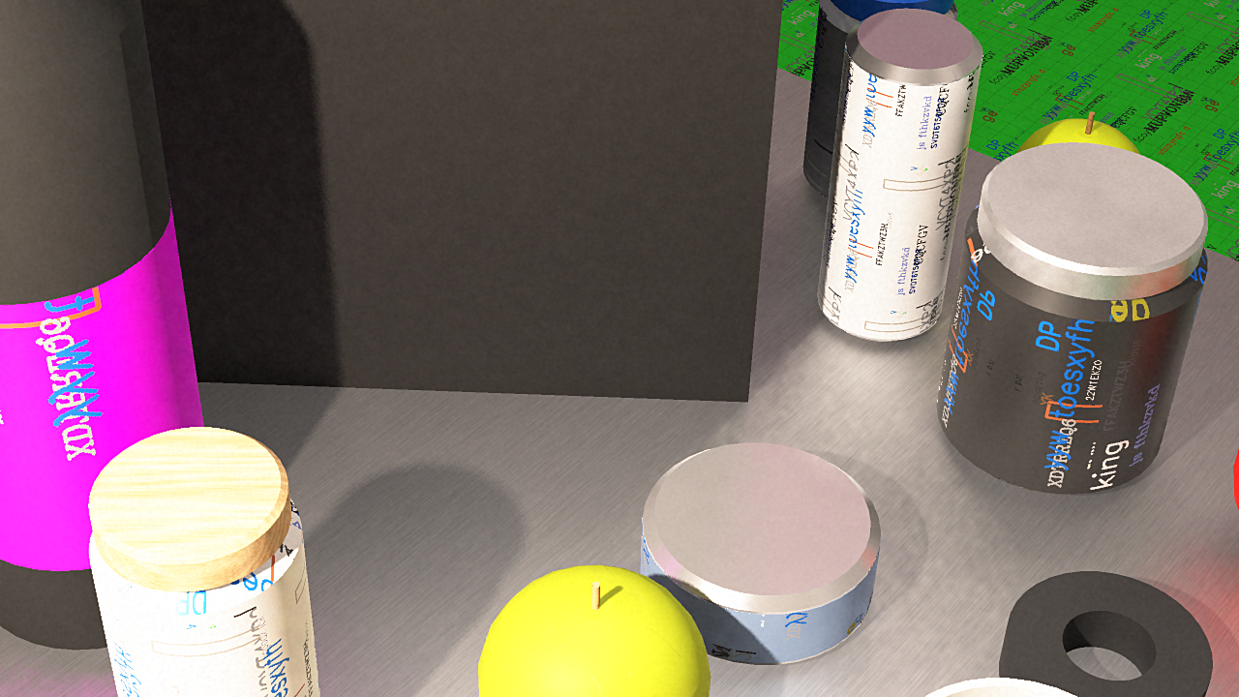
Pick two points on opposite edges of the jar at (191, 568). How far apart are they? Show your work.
True size ≈ 6.0 cm
Edge pixels: (94, 579), (304, 556)
Apparent size = √((304 − 94)² + (579 − 556)²) = 211 px
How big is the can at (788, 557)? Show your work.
True size ≈ 8.2 cm
Edge pixels: (642, 539), (876, 568)
Apparent size = √((876 − 642)² + (568 − 539)²) = 236 px
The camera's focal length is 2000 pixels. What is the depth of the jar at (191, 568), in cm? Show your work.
Distance = focal length × true size / apparent size = 2000 × 6.0 / 211 = 56.9 cm
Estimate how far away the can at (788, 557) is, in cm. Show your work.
Distance = focal length × true size / apparent size = 2000 × 8.2 / 236 = 69.5 cm
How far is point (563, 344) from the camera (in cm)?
79.5
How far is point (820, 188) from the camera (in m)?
0.912
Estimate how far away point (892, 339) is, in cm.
83.7
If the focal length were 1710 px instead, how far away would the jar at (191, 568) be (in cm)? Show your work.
Distance = focal length × true size / apparent size = 1710 × 6.0 / 211 = 48.6 cm
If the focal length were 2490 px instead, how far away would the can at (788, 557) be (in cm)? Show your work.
Distance = focal length × true size / apparent size = 2490 × 8.2 / 236 = 86.5 cm
